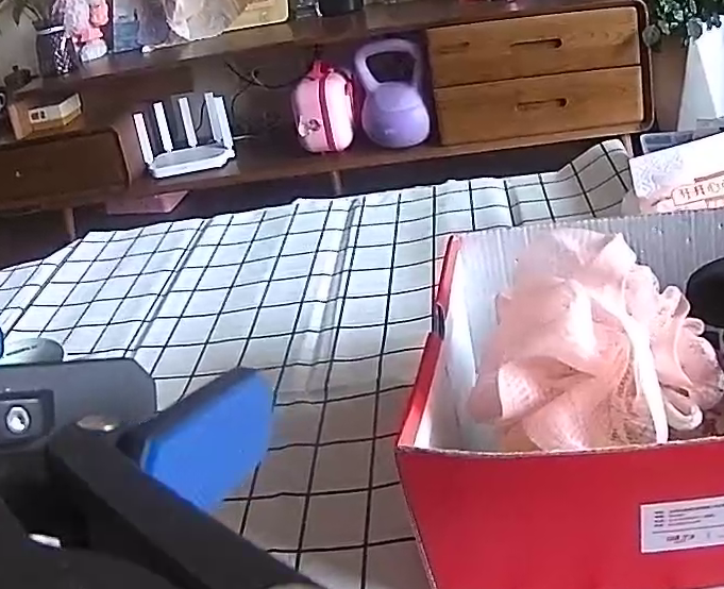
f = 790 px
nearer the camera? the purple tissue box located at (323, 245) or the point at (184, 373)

Not in frame

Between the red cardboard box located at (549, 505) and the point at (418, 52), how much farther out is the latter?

152 centimeters

